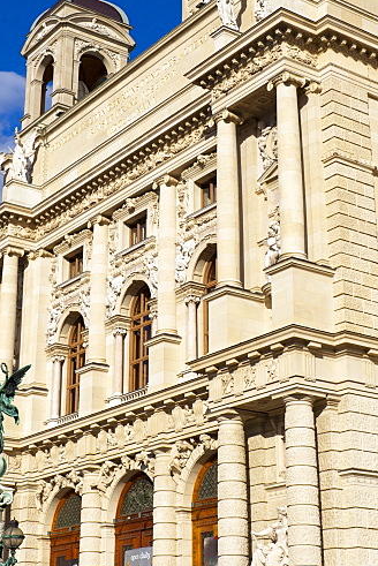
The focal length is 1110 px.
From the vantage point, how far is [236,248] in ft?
96.1

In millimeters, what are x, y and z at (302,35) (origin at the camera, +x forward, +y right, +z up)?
(28973, 2989, 6521)

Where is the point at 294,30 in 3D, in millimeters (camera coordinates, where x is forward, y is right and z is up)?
(28794, 2761, 6604)

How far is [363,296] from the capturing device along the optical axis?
89.0ft

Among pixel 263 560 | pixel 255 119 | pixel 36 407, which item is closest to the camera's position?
pixel 263 560

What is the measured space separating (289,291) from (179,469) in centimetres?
714

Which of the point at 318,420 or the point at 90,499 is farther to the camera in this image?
the point at 90,499

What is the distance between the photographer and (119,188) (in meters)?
36.8

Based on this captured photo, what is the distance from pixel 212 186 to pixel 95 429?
8277 mm

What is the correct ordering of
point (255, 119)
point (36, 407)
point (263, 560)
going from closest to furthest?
point (263, 560) → point (255, 119) → point (36, 407)

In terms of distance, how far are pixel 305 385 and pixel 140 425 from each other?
8520 mm

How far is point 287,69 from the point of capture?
93.8ft

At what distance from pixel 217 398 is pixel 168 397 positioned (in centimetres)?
340

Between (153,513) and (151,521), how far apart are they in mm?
988

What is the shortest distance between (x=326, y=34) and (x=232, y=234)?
19.3 feet

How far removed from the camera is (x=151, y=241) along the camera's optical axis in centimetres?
3471

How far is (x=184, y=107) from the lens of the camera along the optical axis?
1322 inches

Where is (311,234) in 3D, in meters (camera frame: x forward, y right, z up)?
(27.96, 3.09, 1.22)

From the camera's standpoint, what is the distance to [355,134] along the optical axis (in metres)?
28.8

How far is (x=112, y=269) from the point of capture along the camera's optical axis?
36.3m

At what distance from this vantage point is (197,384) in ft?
97.7

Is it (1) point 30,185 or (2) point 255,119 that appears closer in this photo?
(2) point 255,119

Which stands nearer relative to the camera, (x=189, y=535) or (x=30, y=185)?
(x=189, y=535)
